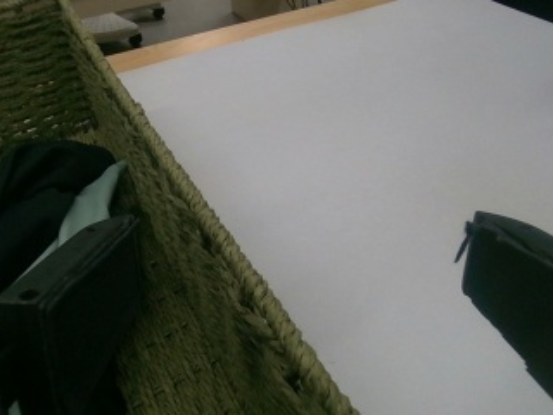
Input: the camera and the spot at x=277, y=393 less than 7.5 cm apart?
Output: No
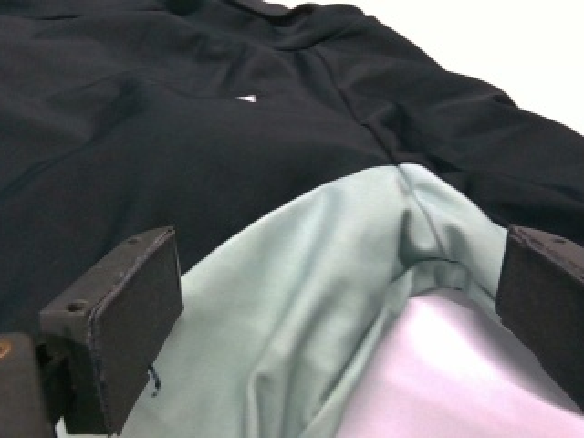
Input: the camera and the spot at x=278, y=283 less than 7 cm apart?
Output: No
